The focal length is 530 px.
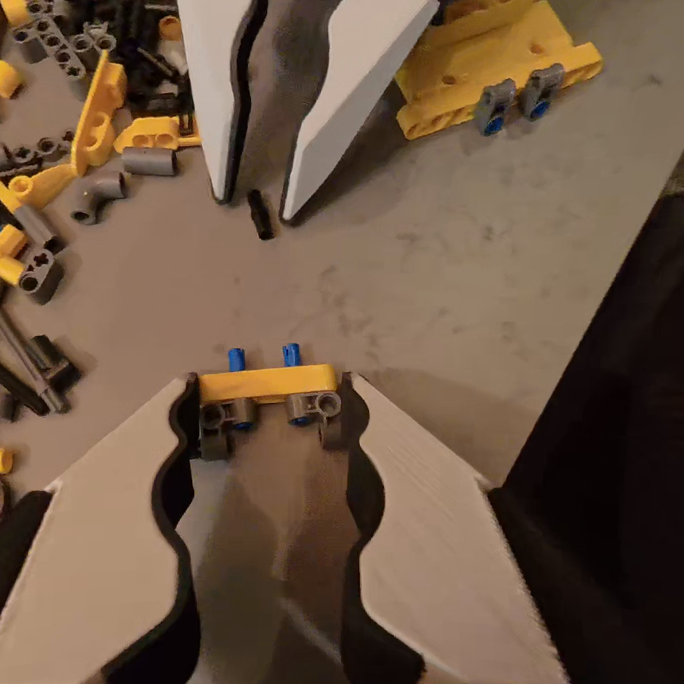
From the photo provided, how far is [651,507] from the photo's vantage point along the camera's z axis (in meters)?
0.208

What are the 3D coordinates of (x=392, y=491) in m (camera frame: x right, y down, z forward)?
(0.009, 0.028, 0.092)

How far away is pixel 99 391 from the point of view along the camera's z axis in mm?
148

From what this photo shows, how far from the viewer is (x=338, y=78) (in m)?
0.153

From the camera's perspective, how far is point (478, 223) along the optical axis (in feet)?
0.607

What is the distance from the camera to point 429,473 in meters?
0.097

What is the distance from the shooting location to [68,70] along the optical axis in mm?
184

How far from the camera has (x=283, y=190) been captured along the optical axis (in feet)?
0.568

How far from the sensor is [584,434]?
232mm

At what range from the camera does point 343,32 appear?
0.150 meters

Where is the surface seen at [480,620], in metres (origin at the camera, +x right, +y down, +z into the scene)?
(0.018, 0.038, 0.068)
